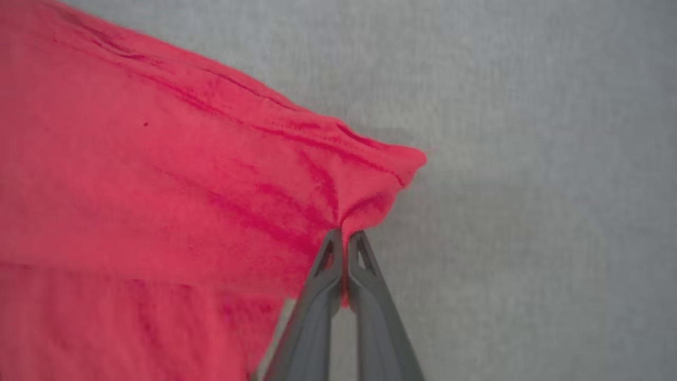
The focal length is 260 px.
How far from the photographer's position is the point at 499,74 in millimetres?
142

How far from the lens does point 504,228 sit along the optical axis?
0.459 feet

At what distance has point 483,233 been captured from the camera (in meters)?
0.139

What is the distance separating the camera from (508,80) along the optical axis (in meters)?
0.142

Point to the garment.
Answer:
(158, 185)

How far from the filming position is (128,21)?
0.164m
